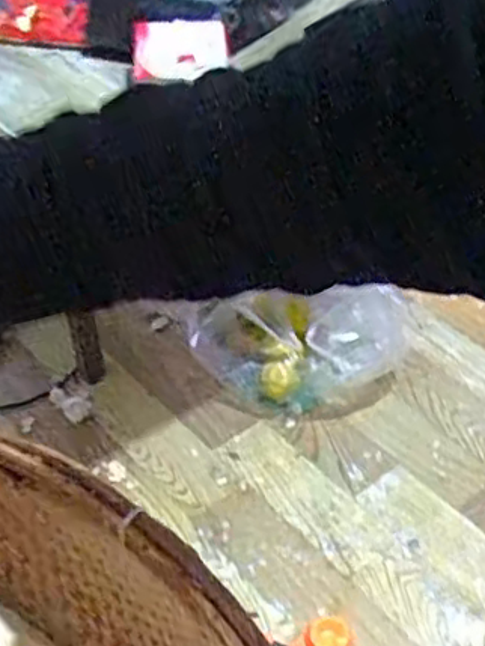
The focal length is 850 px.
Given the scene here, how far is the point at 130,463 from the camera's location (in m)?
1.12

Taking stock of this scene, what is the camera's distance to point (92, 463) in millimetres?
1120

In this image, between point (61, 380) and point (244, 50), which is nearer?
point (244, 50)

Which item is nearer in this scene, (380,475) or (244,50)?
(244,50)

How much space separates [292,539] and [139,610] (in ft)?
1.49

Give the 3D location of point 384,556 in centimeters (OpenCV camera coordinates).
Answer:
(17.3, 28.6, 100.2)

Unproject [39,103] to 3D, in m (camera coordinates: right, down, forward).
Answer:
(-0.196, -0.212, 0.896)

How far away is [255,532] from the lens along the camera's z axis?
1035 millimetres

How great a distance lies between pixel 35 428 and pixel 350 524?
0.43 metres

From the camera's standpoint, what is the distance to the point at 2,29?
927 mm

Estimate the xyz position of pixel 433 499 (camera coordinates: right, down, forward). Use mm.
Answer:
(248, 230, 1070)

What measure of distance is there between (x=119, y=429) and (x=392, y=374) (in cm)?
39.4

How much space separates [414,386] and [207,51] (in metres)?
0.55

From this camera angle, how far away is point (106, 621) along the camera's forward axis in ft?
2.04

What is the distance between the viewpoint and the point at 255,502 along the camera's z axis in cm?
107.7

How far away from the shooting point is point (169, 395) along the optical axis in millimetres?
1189

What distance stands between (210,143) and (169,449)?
398 mm

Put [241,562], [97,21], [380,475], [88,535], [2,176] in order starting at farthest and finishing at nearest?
[2,176], [380,475], [241,562], [97,21], [88,535]

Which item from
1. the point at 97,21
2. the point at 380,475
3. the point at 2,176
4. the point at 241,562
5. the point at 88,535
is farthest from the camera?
the point at 2,176

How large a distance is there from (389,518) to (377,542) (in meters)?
0.04

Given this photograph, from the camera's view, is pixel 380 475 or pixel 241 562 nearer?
pixel 241 562

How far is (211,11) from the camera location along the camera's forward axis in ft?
2.98

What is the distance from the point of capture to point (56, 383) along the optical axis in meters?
1.19
